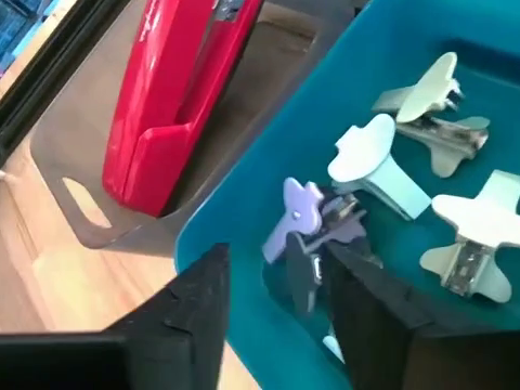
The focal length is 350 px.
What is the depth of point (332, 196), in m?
0.160
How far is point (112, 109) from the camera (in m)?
0.354
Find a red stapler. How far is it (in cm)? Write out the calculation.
Pixel: (193, 31)
Endpoints: (126, 73), (210, 110)
Size in the image = sqrt((210 - 126)^2 + (110 - 73)^2) = 92 px
Physical size: about 5.7 cm
Distance from the camera = focal length * physical size / size in the image = 350 * 5.7 / 92 = 21.7 cm
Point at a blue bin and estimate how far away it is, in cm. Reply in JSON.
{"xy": [516, 39], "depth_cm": 15.7}
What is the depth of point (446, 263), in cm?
15.9
